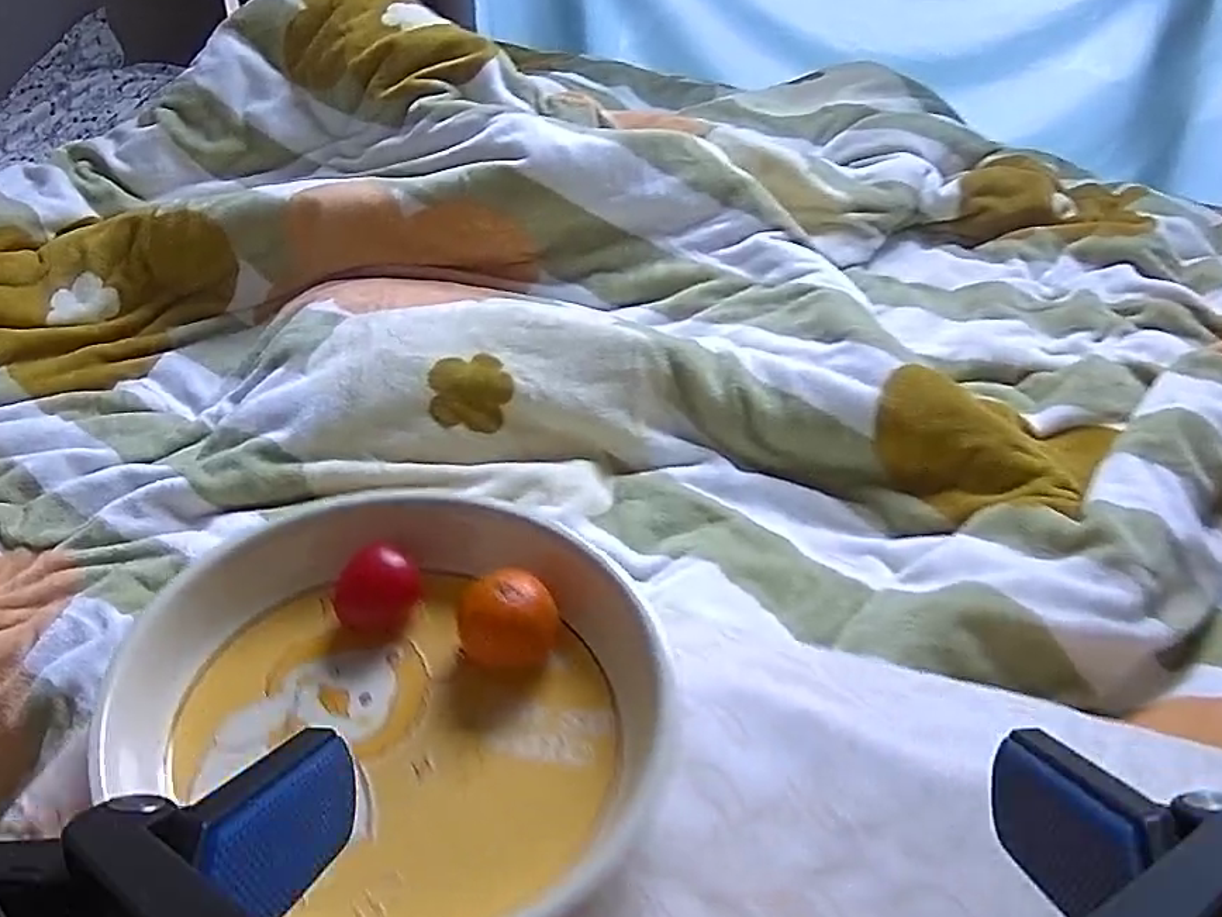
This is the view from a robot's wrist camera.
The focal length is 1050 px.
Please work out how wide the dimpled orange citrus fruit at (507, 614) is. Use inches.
approx. 1.4 in
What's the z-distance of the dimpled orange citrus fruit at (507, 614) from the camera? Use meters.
approx. 0.347 m
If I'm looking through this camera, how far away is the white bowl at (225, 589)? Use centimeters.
approx. 36.1 cm
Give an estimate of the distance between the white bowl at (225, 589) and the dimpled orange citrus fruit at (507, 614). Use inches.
approx. 4.3 in
